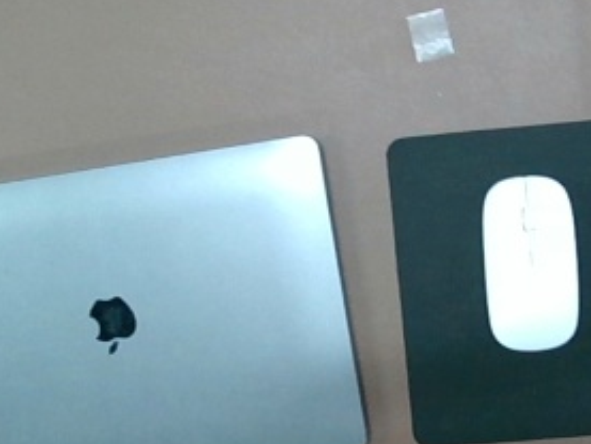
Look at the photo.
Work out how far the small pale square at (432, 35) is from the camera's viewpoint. It's roughly 52.6 cm from the lens.
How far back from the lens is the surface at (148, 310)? Its depth is about 56.6 cm.
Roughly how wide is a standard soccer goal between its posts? A standard soccer goal is about 7.3 metres wide.
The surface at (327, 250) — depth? 53.9 cm or so.
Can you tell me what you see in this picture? I see part of a closed laptop on the left, a computer mouse on a dark mat on the right, and a small pale square piece near the top, all on a flat surface.
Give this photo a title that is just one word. Workspace
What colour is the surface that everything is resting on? The surface is brown.
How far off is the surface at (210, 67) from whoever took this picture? It's about 55.8 cm away.
